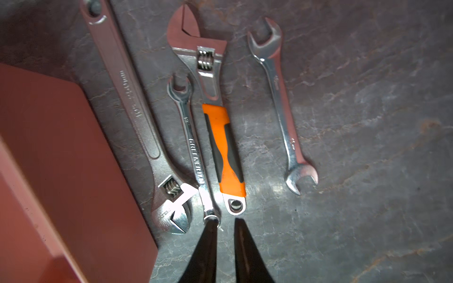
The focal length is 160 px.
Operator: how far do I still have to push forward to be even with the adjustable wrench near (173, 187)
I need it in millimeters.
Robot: I'd say 74 millimeters.
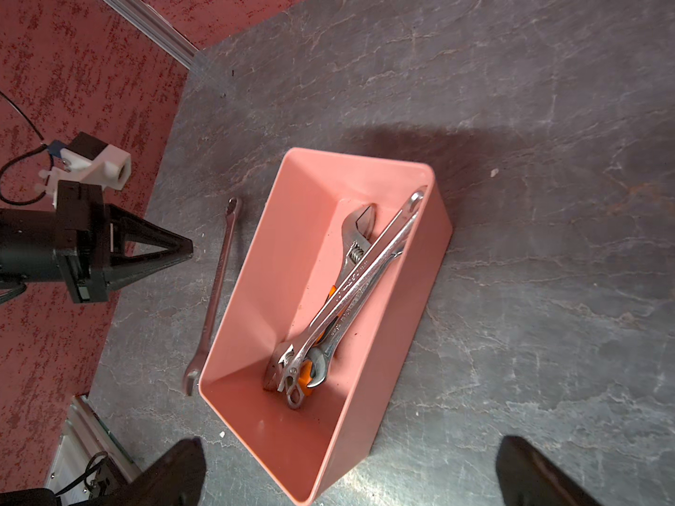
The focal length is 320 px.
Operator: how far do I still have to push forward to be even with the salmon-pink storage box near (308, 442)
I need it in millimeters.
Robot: I'd say 128 millimeters.
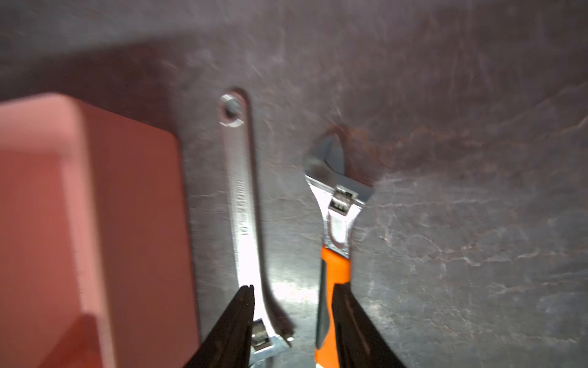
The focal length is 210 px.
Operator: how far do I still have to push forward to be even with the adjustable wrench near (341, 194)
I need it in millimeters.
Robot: I'd say 83 millimeters.
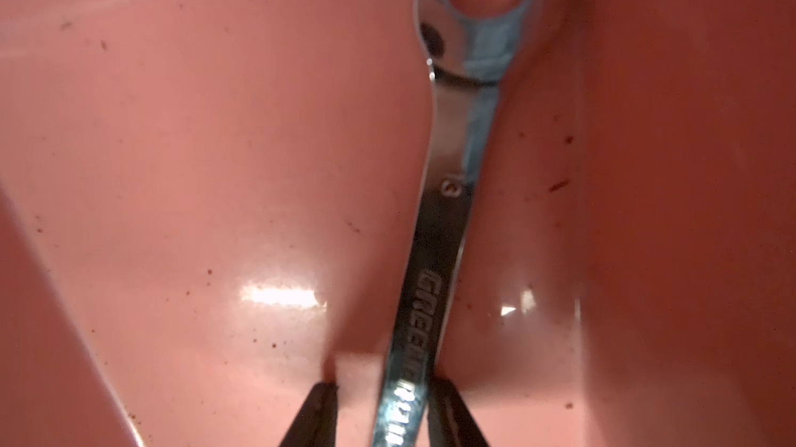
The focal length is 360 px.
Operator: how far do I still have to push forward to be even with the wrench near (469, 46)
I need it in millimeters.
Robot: I'd say 12 millimeters.
